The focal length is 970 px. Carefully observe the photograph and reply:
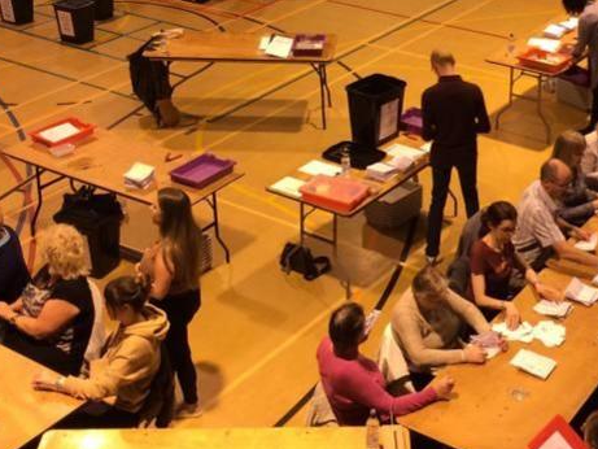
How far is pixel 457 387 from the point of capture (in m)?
4.99

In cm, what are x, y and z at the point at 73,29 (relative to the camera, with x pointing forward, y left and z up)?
(1199, 273, 237)

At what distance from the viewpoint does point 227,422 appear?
20.1 feet

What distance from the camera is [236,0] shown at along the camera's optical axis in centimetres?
1357

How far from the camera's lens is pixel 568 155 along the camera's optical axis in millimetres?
6431

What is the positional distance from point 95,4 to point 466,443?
9585 mm

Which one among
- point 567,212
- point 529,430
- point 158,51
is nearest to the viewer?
point 529,430

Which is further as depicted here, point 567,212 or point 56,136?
point 56,136

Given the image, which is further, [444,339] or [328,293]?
[328,293]

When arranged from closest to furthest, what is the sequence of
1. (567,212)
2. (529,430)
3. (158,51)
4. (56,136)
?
(529,430) < (567,212) < (56,136) < (158,51)

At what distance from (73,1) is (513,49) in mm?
5565

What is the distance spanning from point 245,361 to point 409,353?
174 centimetres

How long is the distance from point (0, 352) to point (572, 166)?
378 centimetres

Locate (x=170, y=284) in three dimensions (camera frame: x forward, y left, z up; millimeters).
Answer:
(5641, 733, -346)

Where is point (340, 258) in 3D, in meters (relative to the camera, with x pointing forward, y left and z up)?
(7.77, -0.33, -0.27)

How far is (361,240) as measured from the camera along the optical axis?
8016 mm

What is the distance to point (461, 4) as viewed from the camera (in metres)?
13.2

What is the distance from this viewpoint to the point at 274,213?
843 centimetres

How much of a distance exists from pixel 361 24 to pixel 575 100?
3420 millimetres

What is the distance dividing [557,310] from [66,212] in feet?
13.0

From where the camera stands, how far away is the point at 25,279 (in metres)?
6.07

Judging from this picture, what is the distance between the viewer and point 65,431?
469 cm

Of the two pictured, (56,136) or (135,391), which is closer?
(135,391)
